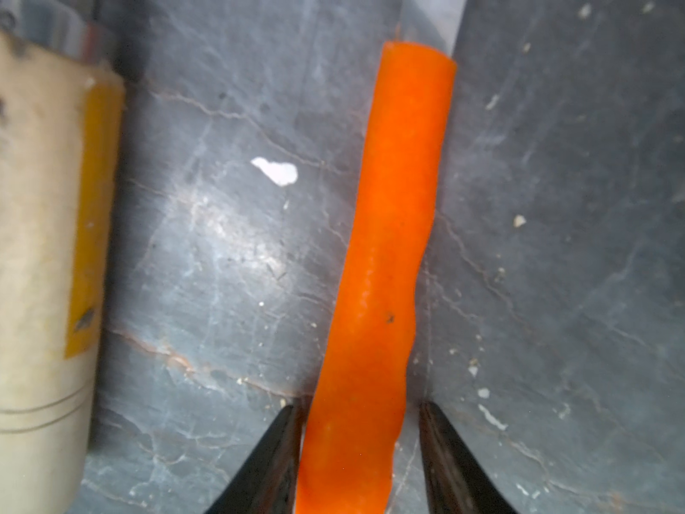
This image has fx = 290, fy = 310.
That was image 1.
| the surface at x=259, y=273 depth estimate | 0.083 m. |
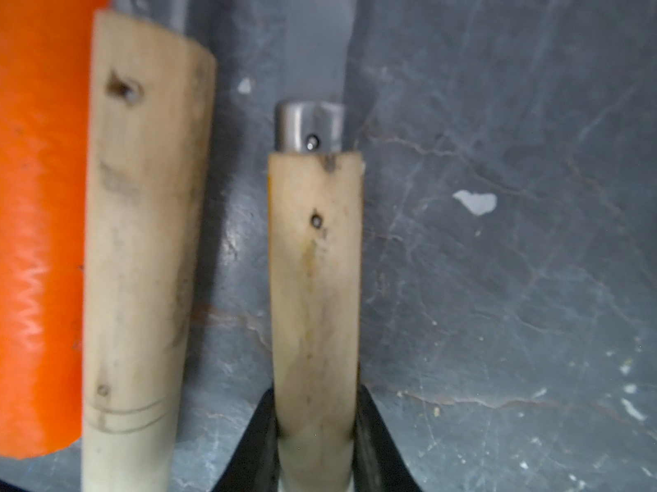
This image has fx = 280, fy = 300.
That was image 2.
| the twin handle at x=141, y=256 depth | 0.055 m. |
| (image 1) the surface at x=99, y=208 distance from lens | 0.069 m. |
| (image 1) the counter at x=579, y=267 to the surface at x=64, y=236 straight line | 0.125 m. |
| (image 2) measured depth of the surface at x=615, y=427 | 0.105 m. |
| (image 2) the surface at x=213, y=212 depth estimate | 0.073 m. |
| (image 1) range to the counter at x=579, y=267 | 0.074 m. |
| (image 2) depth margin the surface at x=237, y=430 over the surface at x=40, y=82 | 0.051 m. |
